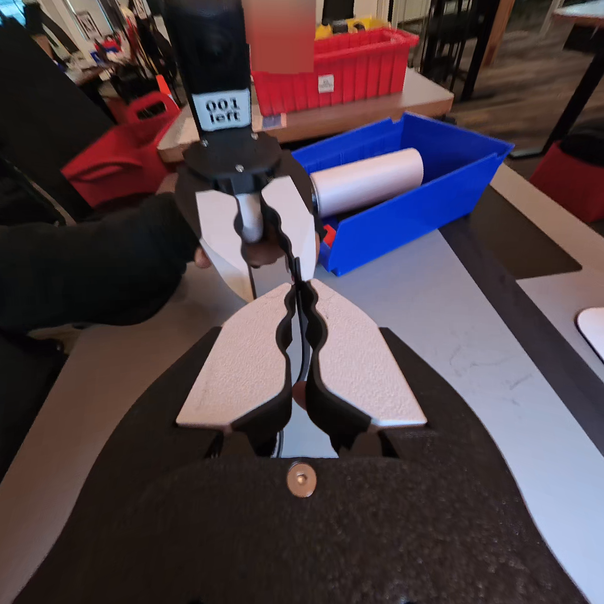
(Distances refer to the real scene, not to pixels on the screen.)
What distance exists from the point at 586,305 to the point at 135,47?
4751 mm

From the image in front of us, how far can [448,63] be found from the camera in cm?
281.9

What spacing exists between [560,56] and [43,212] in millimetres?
5548

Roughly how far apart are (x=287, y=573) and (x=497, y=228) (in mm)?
493

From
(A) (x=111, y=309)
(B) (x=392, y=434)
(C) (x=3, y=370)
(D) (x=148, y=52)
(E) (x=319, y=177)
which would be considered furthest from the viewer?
(D) (x=148, y=52)

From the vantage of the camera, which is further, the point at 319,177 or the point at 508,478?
the point at 319,177

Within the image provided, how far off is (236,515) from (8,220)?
1906mm

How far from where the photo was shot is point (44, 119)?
0.754 metres

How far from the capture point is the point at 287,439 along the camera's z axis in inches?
9.80

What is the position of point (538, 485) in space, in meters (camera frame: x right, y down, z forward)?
(0.192, 0.149, 0.206)

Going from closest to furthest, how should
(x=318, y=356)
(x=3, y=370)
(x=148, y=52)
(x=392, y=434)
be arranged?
(x=392, y=434) → (x=318, y=356) → (x=3, y=370) → (x=148, y=52)

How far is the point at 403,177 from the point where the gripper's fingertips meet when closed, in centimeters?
38.1

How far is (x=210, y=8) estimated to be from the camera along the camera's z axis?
5.09 inches

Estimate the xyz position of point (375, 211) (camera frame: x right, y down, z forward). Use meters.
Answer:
(0.086, -0.106, 0.296)

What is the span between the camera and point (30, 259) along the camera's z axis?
298mm

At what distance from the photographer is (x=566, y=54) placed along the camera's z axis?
317.1 centimetres

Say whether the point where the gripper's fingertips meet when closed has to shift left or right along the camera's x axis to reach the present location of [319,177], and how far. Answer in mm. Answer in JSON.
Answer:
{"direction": "right", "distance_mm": 29}

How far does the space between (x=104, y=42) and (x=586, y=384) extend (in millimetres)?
5206

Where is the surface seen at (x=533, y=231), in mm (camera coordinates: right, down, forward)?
(348, -107, 381)

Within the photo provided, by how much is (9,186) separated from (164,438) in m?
1.897

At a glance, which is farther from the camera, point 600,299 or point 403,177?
point 403,177

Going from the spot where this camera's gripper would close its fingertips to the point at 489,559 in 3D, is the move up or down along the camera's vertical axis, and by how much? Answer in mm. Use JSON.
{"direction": "down", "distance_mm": 49}

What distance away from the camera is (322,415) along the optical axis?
2.81 inches

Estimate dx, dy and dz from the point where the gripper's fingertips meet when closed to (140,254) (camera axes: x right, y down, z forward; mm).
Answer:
(-205, -52, 180)

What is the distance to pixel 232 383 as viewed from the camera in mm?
73

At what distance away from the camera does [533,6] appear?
13.435 ft

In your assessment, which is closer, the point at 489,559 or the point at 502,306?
the point at 489,559
